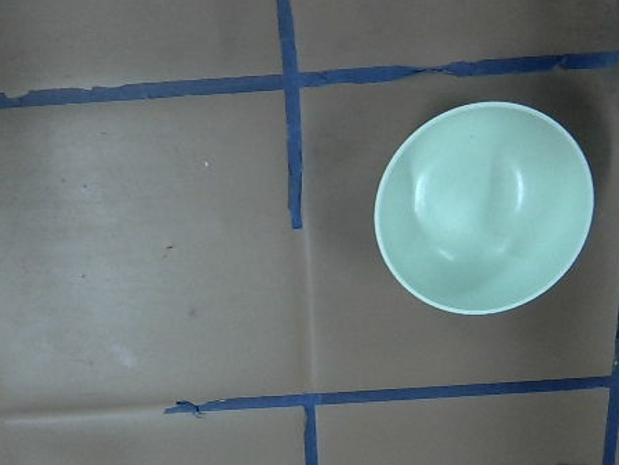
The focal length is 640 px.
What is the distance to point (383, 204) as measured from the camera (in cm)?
40.9

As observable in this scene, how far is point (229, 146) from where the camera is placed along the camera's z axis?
0.44 metres

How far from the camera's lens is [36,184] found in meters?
0.44

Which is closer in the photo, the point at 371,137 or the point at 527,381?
the point at 371,137

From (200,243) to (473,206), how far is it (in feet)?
0.64

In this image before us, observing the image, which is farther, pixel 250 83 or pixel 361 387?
pixel 361 387

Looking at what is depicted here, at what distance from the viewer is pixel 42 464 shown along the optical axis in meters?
0.51

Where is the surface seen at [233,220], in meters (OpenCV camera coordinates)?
(-0.054, -0.009, 0.451)

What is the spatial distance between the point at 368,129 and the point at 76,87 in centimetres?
19.6

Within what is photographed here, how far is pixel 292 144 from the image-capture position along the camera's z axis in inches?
17.19

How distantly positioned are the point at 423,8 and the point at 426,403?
288mm

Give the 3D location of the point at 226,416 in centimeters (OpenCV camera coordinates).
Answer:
(-6.5, 14.3, 49.5)

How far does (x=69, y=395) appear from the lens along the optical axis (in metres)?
0.49

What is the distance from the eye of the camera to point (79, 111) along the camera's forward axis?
1.408 feet

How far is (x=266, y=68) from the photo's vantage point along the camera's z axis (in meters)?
0.42

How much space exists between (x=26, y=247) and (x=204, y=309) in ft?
0.44

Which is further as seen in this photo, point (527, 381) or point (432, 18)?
point (527, 381)

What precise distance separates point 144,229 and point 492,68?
0.26 meters

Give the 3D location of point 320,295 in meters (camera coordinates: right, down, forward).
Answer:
(0.008, 0.047, 0.467)

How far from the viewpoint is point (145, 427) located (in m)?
0.50

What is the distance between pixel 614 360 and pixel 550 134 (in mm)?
202
